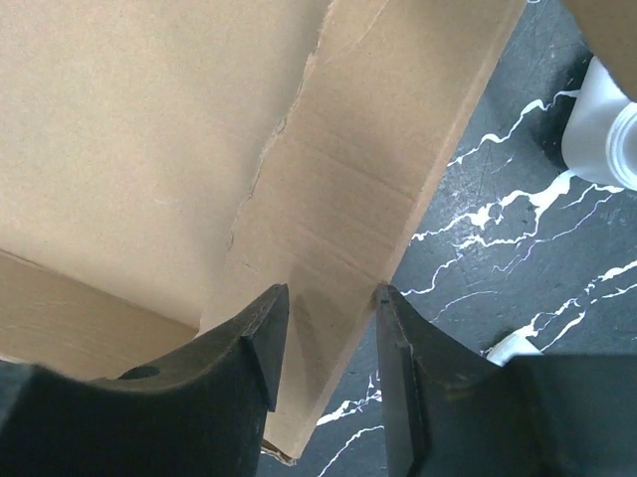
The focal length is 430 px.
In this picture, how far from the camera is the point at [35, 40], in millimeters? 203 millimeters from the camera.
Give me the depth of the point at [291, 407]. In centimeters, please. The point at [291, 407] sits about 17 centimeters away.
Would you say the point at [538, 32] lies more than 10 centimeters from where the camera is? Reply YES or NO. YES
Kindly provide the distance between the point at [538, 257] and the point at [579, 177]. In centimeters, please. Around 4 centimeters.
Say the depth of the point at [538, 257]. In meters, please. 0.20 meters, roughly.
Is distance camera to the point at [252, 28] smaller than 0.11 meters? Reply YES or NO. NO
